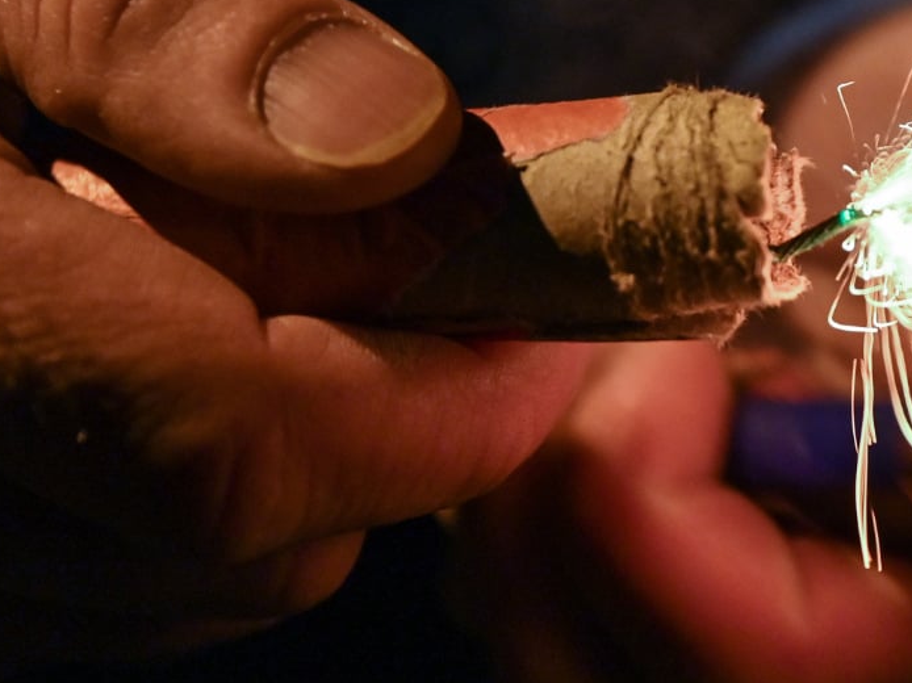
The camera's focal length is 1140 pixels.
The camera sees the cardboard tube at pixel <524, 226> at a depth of 10.1 centimeters.
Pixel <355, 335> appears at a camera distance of 10.6 centimeters.
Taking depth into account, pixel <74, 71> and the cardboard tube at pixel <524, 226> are 4.2 centimeters apart.
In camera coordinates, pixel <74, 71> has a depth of 10.0 centimeters.
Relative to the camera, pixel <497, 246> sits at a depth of 10.2 centimeters.
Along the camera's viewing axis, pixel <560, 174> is 10.1 centimeters out.
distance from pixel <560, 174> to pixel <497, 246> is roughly 0.8 centimeters
